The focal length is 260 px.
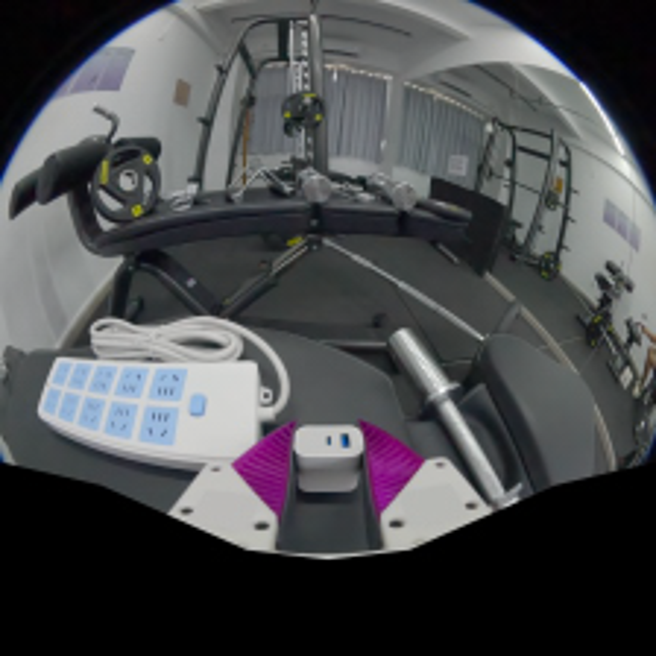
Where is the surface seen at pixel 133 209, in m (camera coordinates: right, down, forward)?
(-0.540, -0.326, 0.489)

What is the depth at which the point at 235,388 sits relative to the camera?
0.198 m

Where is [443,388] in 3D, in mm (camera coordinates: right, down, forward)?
(147, 78, 298)

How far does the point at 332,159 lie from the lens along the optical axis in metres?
3.652

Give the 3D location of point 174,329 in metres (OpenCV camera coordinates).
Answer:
(-0.162, 0.003, 0.236)

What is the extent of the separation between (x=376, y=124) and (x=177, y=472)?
478.1 cm

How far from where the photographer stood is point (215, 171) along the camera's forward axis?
302.3 cm

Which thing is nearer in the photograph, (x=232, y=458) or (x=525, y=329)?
(x=232, y=458)

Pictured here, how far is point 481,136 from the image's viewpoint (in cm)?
329.2

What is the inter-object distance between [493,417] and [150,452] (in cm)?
38.9

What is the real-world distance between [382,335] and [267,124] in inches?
153.45

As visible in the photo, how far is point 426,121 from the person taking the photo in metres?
3.178

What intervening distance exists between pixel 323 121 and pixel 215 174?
96.41 inches

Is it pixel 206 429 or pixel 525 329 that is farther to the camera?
pixel 525 329

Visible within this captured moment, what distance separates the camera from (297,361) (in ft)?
0.904

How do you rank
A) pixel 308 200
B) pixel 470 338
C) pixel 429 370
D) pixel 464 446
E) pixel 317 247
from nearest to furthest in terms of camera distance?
pixel 464 446
pixel 429 370
pixel 308 200
pixel 317 247
pixel 470 338

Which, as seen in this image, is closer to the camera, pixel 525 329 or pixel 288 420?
pixel 288 420

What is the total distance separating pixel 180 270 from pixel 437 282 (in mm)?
1611

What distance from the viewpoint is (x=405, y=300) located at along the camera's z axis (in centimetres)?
146.9

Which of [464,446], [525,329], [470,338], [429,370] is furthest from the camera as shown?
[525,329]

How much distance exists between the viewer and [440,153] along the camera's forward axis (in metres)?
3.627

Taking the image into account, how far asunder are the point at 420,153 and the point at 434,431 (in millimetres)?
4929

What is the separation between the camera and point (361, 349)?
1.036 metres
